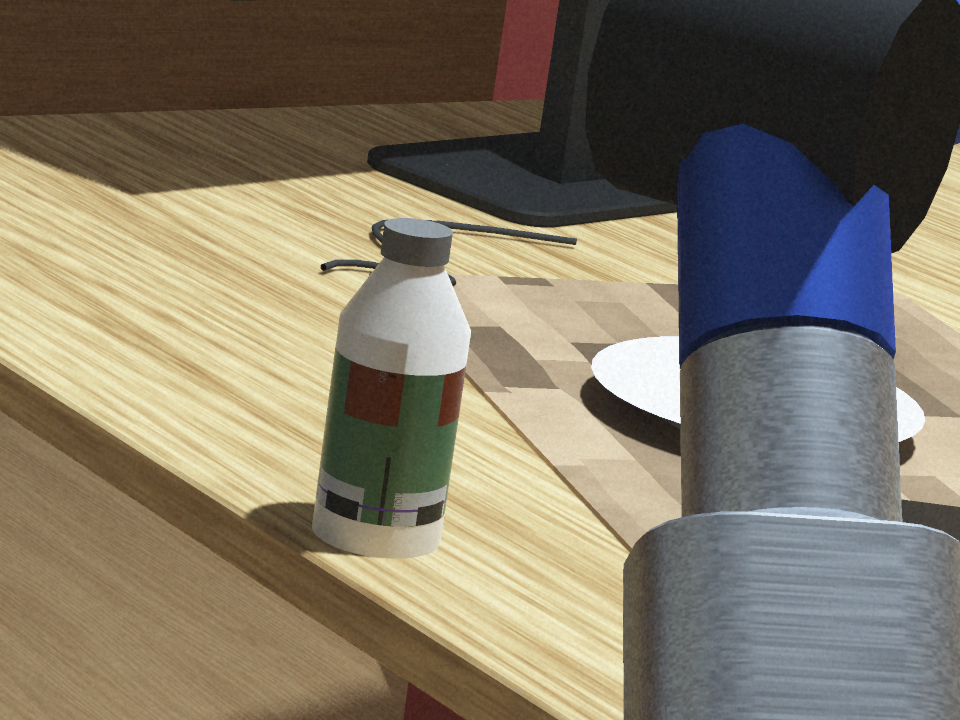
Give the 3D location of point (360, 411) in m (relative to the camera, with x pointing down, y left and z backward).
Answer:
(0.022, 0.052, -1.267)

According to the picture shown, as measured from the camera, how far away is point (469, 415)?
4.887ft

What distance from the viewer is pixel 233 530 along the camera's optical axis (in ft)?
4.327

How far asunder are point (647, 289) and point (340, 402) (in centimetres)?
51.3

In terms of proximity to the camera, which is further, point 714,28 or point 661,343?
point 661,343

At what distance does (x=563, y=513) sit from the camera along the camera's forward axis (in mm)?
1371

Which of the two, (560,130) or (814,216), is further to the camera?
(560,130)

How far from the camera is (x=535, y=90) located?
308.2 cm

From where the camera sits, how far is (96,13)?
5.029m

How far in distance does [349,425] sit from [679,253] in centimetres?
60.1

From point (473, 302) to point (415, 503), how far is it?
41.0cm

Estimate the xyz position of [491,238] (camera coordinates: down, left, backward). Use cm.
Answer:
(-7.6, -0.7, -183.0)

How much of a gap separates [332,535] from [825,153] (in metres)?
0.653

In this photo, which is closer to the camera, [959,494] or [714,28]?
[714,28]

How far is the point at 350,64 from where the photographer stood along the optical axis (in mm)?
5360

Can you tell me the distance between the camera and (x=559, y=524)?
1.356m

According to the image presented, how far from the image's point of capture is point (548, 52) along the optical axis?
3061 millimetres

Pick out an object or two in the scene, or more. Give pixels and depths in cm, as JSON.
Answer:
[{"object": "monitor", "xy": [524, 164], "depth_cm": 199.0}]
